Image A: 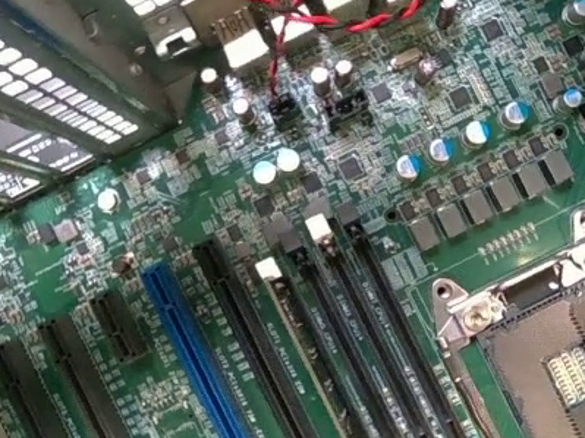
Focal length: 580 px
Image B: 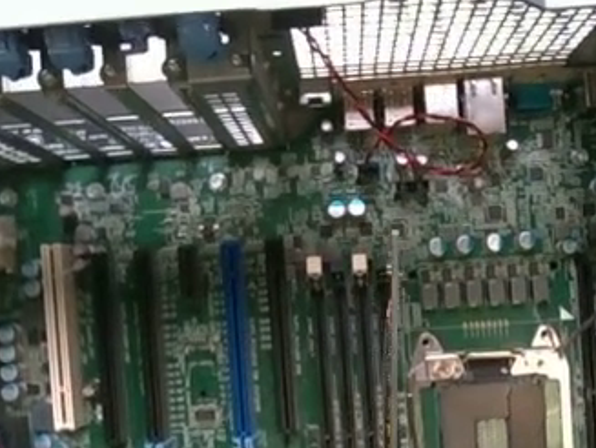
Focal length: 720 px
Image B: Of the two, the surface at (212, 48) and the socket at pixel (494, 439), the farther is the socket at pixel (494, 439).
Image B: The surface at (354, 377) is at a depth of 33.2 cm.
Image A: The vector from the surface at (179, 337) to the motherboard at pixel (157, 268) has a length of 2.5 cm.
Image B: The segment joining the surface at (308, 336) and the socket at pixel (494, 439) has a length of 10.1 cm.
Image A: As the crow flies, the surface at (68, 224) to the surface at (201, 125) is 6.0 cm.
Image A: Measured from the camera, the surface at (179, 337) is 19.8 cm away.
